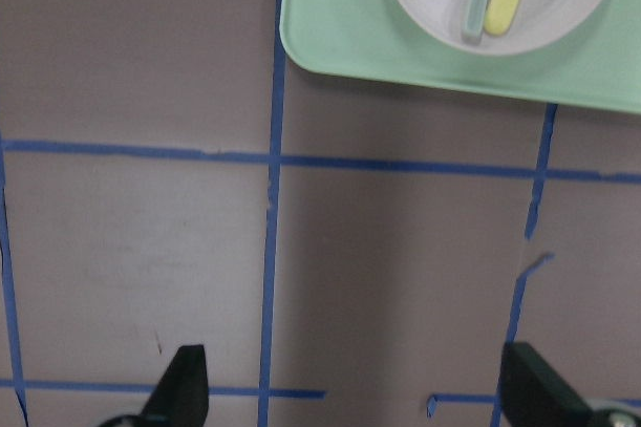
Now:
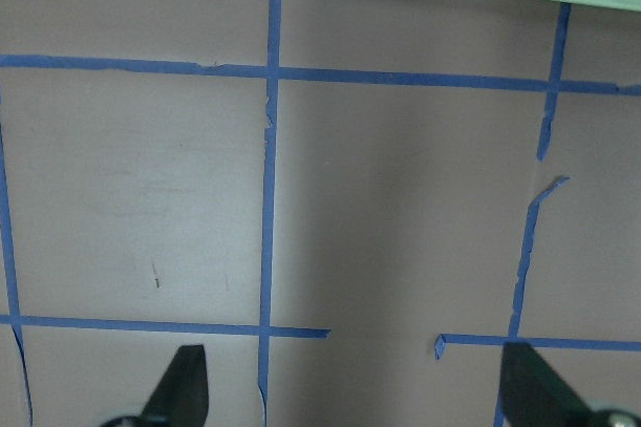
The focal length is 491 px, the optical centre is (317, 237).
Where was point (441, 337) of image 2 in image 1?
[433, 396]
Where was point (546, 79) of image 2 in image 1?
[533, 167]
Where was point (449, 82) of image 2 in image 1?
[443, 168]
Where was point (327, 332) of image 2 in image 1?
[325, 393]
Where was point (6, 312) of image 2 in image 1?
[10, 377]
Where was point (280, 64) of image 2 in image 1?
[282, 152]
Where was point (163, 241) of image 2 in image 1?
[166, 312]
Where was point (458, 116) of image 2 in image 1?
[451, 200]
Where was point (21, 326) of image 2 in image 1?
[25, 390]
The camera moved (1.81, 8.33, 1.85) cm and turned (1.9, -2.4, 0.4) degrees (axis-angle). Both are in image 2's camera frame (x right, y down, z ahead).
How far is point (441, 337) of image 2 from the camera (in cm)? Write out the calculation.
Match in image 1: (433, 396)
Lens distortion: small
Without the rotation = (433, 396) rotated by (-1.9, 2.4, -0.4) degrees = (458, 415)
Disparity in y = 415 - 337 = 78 px
Pixels from centre = 415 - 237 = 178 px
Depth = (focal length * move down - pixels from centre * move ahead) / disparity = (491 * 8.33 - 178 * 1.85) / 78 = (4090.03 - 329.3) / 78 = 3760.73 / 78 = 48.2 cm
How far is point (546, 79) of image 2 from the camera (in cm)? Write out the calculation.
Match in image 1: (533, 167)
Lens distortion: small
Without the rotation = (533, 167) rotated by (-1.9, 2.4, -0.4) degrees = (557, 181)
Disparity in y = 181 - 79 = 102 px
Pixels from centre = 181 - 237 = -56 px
Depth = (focal length * move down - pixels from centre * move ahead) / disparity = (491 * 8.33 - (-56) * 1.85) / 102 = (4090.03 - (-103.6)) / 102 = 4193.63 / 102 = 41.1 cm
